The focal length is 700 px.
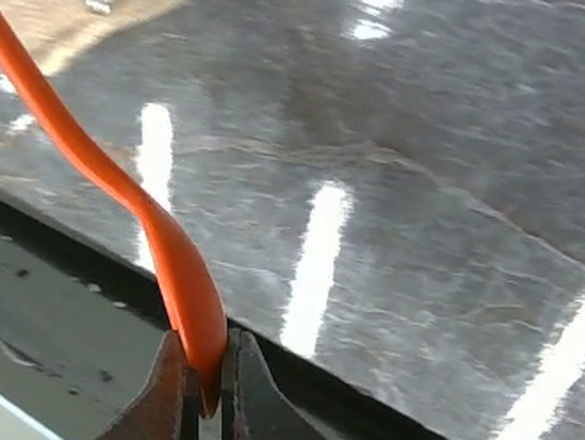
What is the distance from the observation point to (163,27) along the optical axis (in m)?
0.16

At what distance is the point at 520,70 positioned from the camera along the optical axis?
0.413ft

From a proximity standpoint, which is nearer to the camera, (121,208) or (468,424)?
(468,424)

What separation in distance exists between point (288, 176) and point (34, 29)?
0.214 ft

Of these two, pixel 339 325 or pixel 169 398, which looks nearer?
pixel 169 398

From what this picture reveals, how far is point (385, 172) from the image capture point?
0.15 m

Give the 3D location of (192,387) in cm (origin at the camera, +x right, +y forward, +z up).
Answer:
(-1.5, 10.5, -2.6)

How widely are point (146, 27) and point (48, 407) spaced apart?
205 millimetres

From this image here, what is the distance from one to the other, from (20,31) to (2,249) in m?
0.13

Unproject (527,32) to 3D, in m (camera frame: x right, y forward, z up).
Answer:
(0.039, 0.122, 0.031)

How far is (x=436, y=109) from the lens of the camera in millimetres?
138

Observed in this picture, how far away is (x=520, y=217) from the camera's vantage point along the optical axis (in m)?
0.14

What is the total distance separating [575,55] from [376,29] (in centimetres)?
3.5

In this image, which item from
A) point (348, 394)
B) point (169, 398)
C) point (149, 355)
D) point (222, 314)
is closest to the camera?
point (169, 398)

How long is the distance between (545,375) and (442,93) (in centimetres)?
6.9

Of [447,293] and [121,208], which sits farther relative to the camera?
[121,208]

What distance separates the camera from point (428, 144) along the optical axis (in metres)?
0.14

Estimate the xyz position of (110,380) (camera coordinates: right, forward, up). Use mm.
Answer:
(-71, 262, -62)

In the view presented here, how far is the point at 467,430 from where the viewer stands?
0.18 meters

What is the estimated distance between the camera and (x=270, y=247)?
0.594 ft

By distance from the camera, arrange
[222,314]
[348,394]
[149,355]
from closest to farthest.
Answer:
[222,314] → [348,394] → [149,355]

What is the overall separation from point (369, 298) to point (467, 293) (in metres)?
0.03

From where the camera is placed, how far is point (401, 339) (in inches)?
6.90
